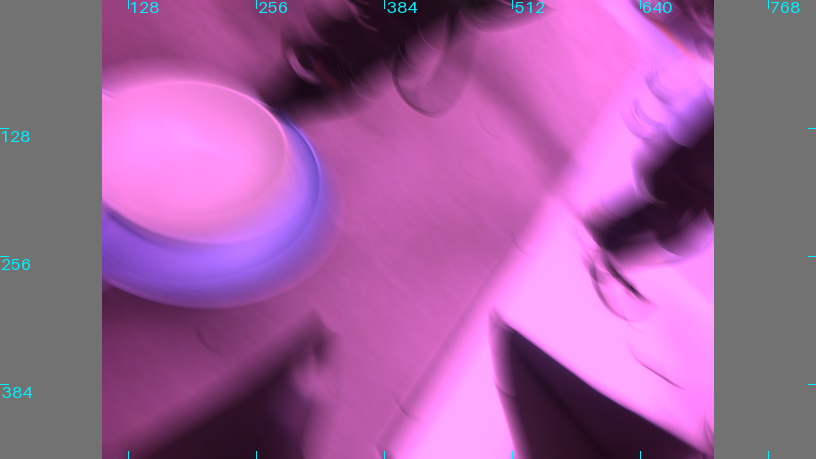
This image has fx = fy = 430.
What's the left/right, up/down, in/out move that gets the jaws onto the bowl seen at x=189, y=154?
Left: 17.3 centimeters, up: 0.9 centimeters, forward: 22.6 centimeters
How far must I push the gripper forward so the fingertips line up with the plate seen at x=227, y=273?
17.1 centimeters
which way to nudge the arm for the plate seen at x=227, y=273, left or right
Left
